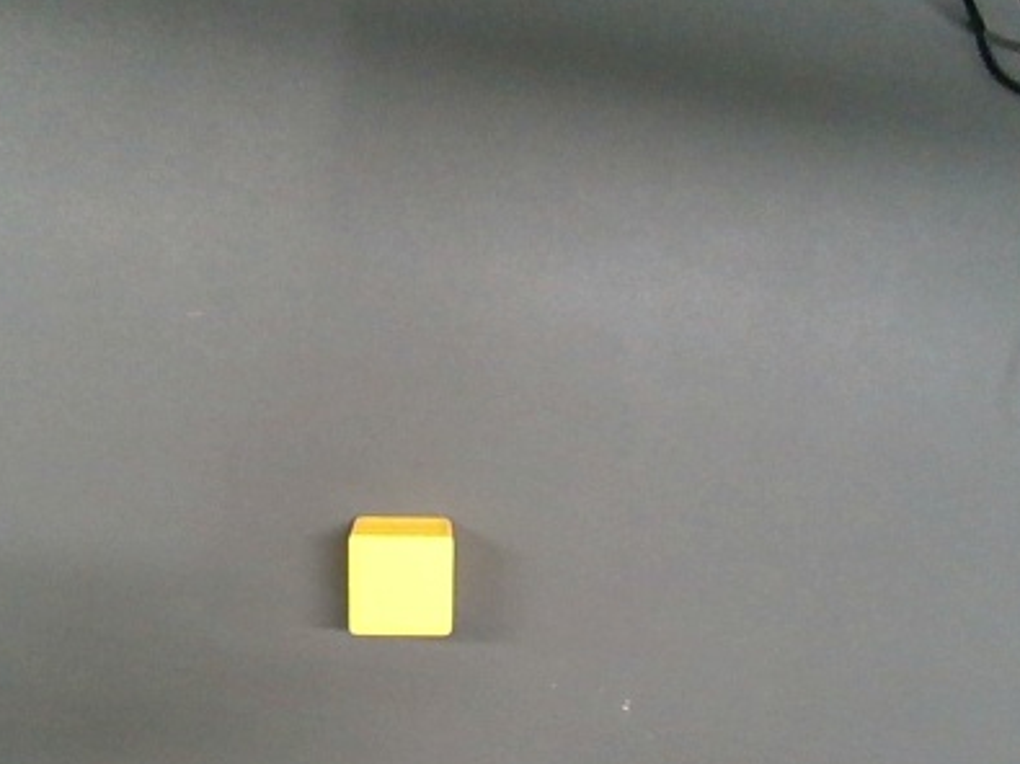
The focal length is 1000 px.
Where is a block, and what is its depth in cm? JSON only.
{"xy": [398, 551], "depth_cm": 47.8}
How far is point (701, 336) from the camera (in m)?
0.51
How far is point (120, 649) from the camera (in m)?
0.54
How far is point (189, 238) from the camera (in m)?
0.50
